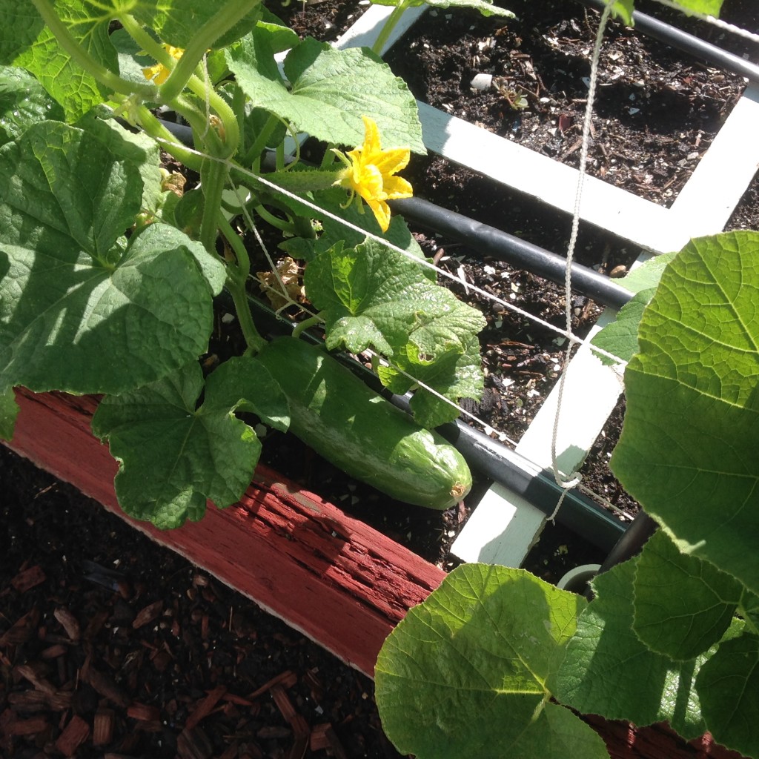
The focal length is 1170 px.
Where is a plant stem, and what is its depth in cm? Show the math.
Location: (193, 87)
Opposite edges: (124, 15), (236, 150)
Span in pixels = √((236 - 124)² + (150 - 15)²) = 175 px
Physical span ≈ 11.2 cm
Distance from the camera = focal length × physical span / span in pixels = 1170 × 11.2 / 175 = 74.9 cm
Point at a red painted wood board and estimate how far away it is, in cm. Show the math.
Location: (255, 538)
Opposite edges: (18, 419), (404, 614)
Span in pixels = √((404 - 18)² + (614 - 419)²) = 432 px
Physical span ≈ 30.5 cm
Distance from the camera = focal length × physical span / span in pixels = 1170 × 30.5 / 432 = 82.6 cm
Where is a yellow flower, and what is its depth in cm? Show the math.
Location: (376, 174)
Opposite edges: (364, 116), (386, 230)
Span in pixels = √((386 - 364)² + (230 - 116)²) = 116 px
Physical span ≈ 7.7 cm
Distance from the camera = focal length × physical span / span in pixels = 1170 × 7.7 / 116 = 77.7 cm
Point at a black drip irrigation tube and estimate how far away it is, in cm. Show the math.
Location: (493, 243)
Opposite edges: (166, 121), (629, 296)
Span in pixels = √((629 - 166)² + (296 - 121)²) = 495 px
Physical span ≈ 40.2 cm
Distance from the camera = focal length × physical span / span in pixels = 1170 × 40.2 / 495 = 95.0 cm
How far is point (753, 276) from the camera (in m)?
0.59
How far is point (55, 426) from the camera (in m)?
0.88
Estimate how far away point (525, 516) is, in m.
0.90
